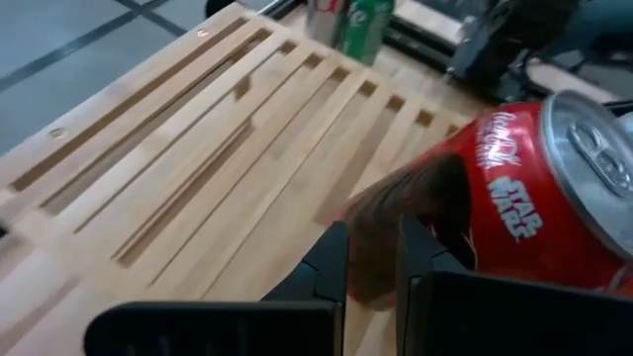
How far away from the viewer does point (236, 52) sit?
28.4 centimetres

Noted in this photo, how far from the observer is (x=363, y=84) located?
11.31 inches

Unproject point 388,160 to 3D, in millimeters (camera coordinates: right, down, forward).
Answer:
(53, -15, 243)

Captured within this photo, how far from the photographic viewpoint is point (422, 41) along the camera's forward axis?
0.600m

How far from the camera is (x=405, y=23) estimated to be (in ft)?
1.990

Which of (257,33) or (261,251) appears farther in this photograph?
(257,33)

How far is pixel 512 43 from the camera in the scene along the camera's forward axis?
1.587ft

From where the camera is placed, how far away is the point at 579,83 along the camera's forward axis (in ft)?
1.985

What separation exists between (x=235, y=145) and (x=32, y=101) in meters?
1.713

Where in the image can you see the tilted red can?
(514, 198)

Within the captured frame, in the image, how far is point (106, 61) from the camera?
5.219 feet

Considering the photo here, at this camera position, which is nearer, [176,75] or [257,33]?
[176,75]

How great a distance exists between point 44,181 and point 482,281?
9.56 inches

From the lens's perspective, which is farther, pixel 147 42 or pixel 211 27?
pixel 147 42

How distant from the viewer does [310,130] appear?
0.245 m

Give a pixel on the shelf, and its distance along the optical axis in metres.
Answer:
(198, 148), 0.221 metres

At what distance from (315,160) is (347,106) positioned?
6.5 cm

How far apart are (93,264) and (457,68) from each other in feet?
1.879

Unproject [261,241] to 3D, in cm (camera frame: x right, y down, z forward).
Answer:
(-3.4, 3.7, 19.3)
